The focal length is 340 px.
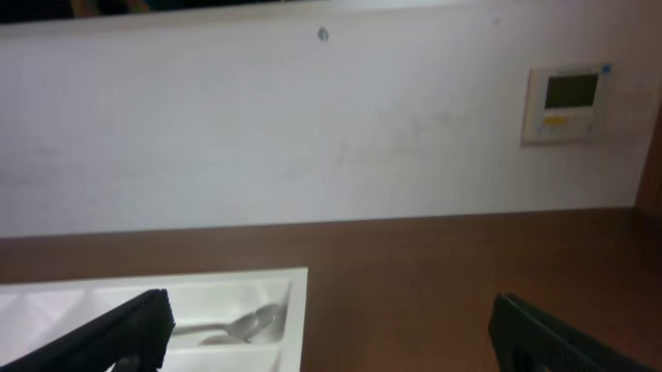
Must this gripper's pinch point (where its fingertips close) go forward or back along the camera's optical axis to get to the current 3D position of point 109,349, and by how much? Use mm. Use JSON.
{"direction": "back", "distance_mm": 25}

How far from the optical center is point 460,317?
382 millimetres

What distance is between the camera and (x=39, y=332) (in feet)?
1.30

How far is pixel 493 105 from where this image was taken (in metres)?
0.59

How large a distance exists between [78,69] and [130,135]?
0.14m

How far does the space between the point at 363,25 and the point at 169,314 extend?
55.4cm

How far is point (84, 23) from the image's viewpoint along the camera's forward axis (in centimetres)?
55.5

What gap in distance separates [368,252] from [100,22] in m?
0.58

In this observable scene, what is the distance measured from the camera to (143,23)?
0.55m

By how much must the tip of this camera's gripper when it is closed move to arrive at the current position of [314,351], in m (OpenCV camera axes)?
(-0.013, 0.140, 0.254)

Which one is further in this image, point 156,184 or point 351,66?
point 156,184

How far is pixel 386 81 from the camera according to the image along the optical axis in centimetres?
57.7

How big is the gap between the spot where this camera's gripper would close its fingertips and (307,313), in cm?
33.4

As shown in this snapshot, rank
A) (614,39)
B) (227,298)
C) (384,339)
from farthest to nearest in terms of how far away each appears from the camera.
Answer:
(614,39) > (227,298) > (384,339)

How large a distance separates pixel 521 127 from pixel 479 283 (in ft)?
1.05

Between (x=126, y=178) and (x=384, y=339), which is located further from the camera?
(x=126, y=178)

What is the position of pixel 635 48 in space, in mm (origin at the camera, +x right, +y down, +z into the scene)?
(510, -227, 552)

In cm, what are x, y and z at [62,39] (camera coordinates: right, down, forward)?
(-45.0, -24.6, 56.4)

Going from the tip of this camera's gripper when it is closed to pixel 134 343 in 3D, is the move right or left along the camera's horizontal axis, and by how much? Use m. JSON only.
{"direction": "left", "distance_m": 0.045}

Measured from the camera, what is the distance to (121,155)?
0.62m

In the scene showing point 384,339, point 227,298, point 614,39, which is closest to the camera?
point 384,339

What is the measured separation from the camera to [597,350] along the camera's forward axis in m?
0.06

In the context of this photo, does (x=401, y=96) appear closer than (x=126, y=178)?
Yes

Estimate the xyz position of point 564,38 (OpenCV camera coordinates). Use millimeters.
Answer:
(391, -242, 550)

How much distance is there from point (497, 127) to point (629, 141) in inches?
9.60

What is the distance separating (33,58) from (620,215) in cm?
107.4

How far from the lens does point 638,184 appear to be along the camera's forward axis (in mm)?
628
